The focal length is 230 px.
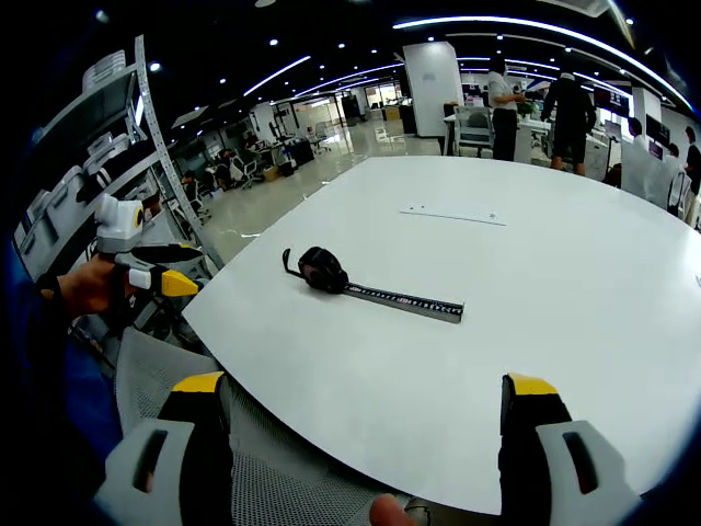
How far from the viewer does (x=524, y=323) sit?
29.8 centimetres

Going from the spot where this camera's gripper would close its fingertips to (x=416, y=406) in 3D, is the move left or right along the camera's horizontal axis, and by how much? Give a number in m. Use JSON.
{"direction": "right", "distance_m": 0.070}

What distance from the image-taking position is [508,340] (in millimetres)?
288

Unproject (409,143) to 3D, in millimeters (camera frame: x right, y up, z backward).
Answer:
(1056, 2686, -4359)

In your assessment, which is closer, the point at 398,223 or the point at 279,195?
the point at 398,223

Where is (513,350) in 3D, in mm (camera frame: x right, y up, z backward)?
(226, -119, -273)

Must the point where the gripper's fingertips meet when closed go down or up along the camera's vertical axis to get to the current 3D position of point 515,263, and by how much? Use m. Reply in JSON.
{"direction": "up", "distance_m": 0.073}

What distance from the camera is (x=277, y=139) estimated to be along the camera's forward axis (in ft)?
15.333

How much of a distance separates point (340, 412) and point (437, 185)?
740 mm

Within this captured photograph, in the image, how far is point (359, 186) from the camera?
2.870ft

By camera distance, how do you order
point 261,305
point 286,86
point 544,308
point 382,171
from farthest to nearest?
point 286,86 > point 382,171 > point 261,305 > point 544,308

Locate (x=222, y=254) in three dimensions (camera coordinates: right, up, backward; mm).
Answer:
(-1649, 175, -2466)

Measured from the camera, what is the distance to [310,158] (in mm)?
4787

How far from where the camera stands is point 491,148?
206.9cm

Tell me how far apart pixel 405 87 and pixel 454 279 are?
566.0 cm

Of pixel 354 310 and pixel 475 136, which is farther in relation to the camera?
pixel 475 136

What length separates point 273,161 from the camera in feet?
14.842

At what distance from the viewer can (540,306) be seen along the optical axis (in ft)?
1.013

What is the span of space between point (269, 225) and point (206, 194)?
12.954 feet

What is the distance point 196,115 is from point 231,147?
59.52 inches

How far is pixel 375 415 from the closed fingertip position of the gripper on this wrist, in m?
0.188

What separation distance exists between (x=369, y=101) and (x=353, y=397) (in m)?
6.822

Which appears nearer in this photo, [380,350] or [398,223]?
[380,350]

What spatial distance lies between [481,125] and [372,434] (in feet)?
9.384

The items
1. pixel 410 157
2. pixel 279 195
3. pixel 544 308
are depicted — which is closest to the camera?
pixel 544 308

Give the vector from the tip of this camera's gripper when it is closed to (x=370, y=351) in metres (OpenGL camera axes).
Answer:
(0.013, -0.063, -0.214)

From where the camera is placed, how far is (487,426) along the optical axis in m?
0.206
